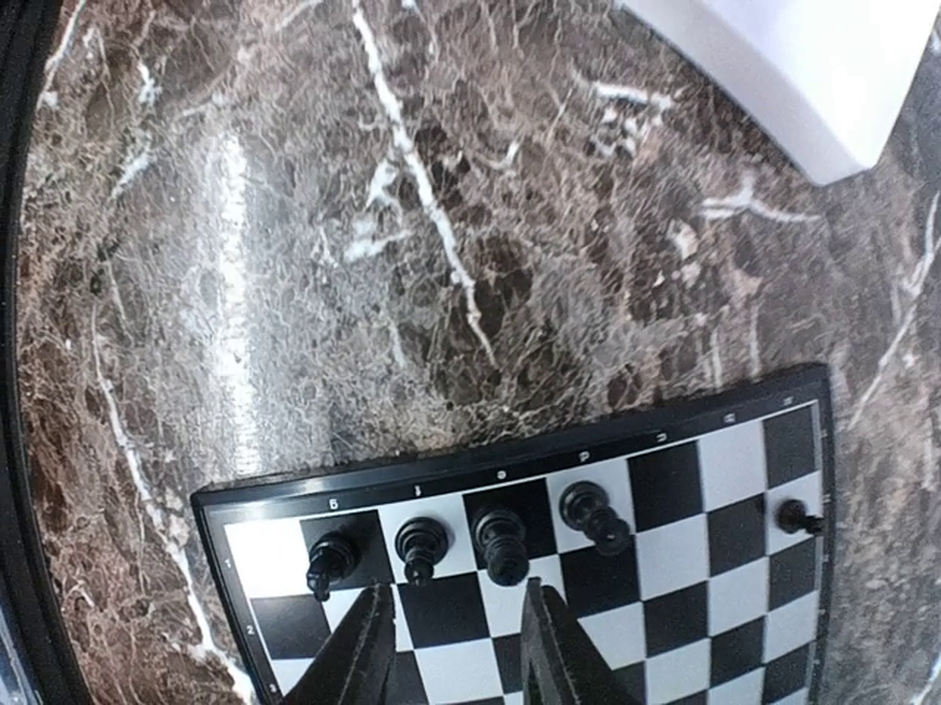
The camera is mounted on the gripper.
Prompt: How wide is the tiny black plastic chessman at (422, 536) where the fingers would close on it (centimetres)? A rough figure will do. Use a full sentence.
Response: From the image, the width of the tiny black plastic chessman at (422, 536) is estimated at 2 cm.

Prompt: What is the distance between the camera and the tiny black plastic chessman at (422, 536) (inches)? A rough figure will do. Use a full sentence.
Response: Seen from the camera, the tiny black plastic chessman at (422, 536) lies at a depth of 7 in.

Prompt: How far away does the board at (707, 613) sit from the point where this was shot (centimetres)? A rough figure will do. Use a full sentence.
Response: The estimated depth of the board at (707, 613) from the camera is 18 cm.

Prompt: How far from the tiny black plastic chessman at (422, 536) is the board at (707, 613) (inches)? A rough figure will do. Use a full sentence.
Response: Going straight from the board at (707, 613) to the tiny black plastic chessman at (422, 536) covers 5 in.

